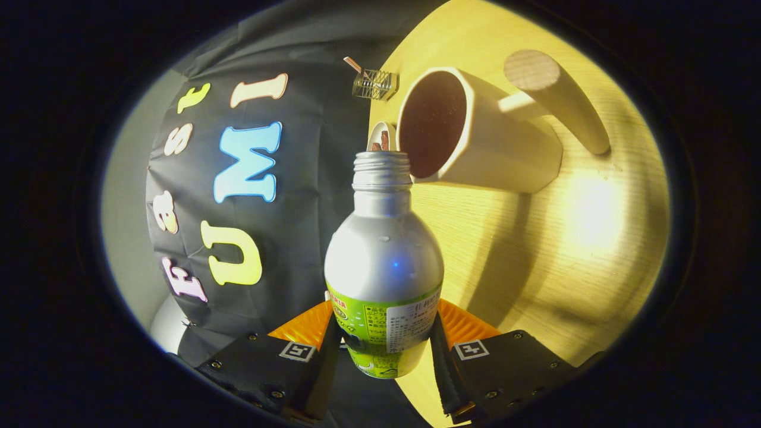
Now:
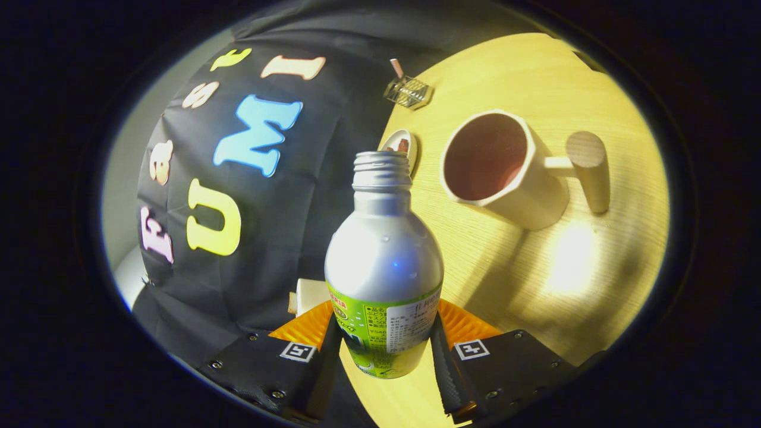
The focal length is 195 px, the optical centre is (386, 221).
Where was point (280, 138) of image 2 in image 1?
[271, 161]
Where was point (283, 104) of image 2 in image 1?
[262, 129]
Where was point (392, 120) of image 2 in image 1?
[371, 116]
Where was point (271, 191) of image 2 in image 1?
[278, 215]
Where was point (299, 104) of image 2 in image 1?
[278, 124]
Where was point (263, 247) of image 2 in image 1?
[286, 267]
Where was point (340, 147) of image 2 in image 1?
[331, 155]
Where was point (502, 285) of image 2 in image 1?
[512, 262]
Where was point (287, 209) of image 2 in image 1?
[298, 227]
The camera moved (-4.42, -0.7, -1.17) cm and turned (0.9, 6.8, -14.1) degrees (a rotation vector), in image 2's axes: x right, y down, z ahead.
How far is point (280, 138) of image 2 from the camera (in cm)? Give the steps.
Match in image 1: (271, 161)
Lens distortion: too large to triangulate
Estimated depth: about 58.8 cm
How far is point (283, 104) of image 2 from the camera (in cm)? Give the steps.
Match in image 1: (262, 129)
Lens distortion: too large to triangulate
Estimated depth: about 54.9 cm
